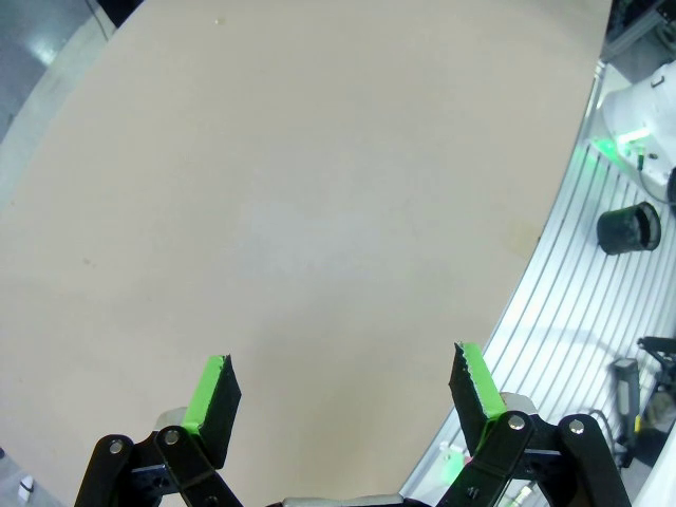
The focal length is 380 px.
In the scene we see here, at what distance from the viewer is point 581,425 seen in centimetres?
8.4

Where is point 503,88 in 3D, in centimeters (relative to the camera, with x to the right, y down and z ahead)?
(21.6, -22.3, 43.3)

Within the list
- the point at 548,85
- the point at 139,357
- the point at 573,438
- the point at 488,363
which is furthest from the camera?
the point at 488,363

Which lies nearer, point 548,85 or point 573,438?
point 573,438

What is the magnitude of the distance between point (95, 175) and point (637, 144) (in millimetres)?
898

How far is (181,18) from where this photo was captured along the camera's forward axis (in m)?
0.40

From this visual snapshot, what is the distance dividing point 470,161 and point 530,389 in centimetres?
38.9

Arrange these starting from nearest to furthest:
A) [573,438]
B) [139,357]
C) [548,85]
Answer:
1. [573,438]
2. [139,357]
3. [548,85]

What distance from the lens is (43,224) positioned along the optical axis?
0.37m

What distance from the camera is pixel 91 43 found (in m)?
1.36

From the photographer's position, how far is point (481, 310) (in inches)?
16.03

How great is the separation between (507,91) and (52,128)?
598mm

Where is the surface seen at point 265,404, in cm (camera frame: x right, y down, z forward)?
(-7.6, 15.2, 37.8)

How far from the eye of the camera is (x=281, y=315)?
0.39m

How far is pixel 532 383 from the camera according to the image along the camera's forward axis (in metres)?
0.55

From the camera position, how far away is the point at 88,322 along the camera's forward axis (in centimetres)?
36.7

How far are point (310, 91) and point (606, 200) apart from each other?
580 mm

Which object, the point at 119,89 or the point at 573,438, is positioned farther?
the point at 119,89

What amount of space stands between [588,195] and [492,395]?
659mm

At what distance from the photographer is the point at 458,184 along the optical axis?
0.42m

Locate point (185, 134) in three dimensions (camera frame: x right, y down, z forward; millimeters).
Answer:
(-172, -141, 394)

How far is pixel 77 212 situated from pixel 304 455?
0.38m

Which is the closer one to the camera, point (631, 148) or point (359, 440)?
point (359, 440)
